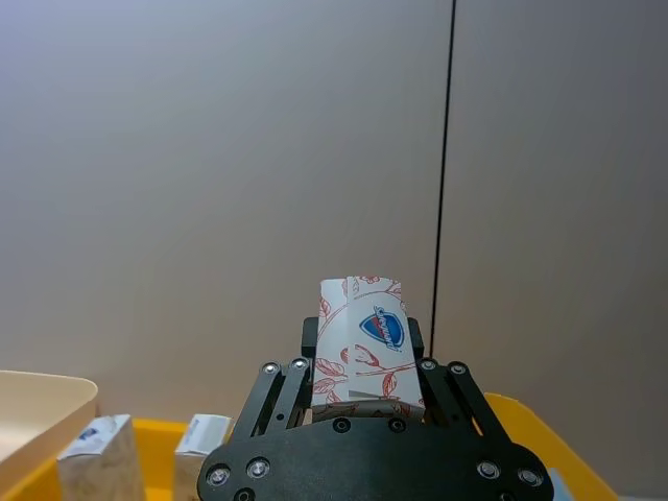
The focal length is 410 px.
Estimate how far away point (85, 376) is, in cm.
51.0
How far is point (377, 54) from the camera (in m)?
0.424
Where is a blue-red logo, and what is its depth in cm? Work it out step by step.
Pixel: (381, 326)
Endpoints: (369, 317), (403, 338)
Size in pixels = √((403 − 369)² + (338 − 317)²) = 40 px
Physical size ≈ 1.5 cm
Distance from the camera = focal length × physical size ÷ size in pixels = 410 × 1.5 ÷ 40 = 15.4 cm
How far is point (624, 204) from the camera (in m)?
0.414
